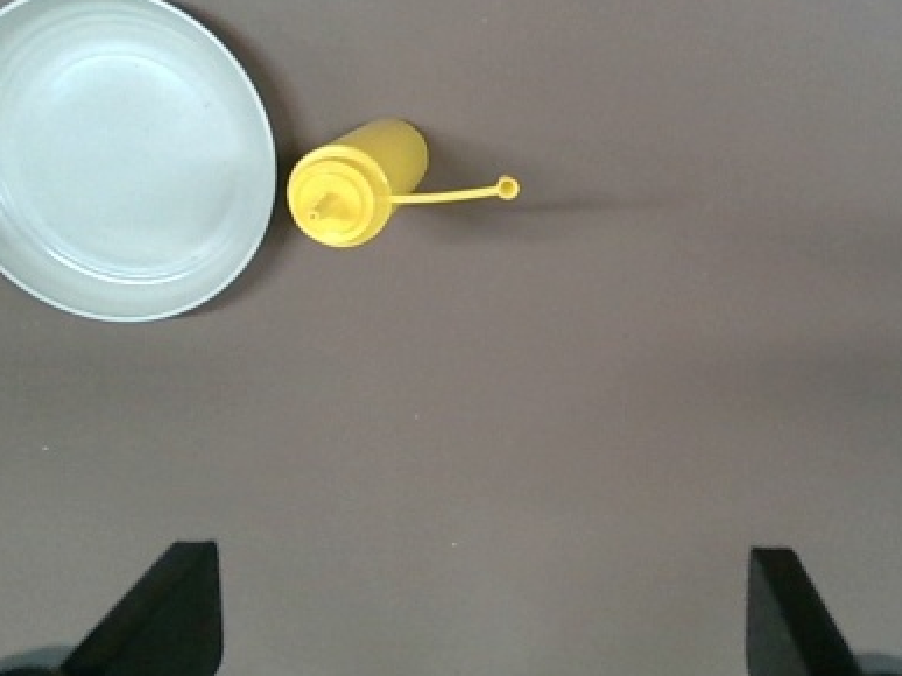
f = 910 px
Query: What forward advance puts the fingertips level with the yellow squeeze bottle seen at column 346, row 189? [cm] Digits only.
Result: 24.4
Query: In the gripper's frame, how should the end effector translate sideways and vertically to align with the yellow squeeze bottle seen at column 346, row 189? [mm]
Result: 77 to the left / 54 up
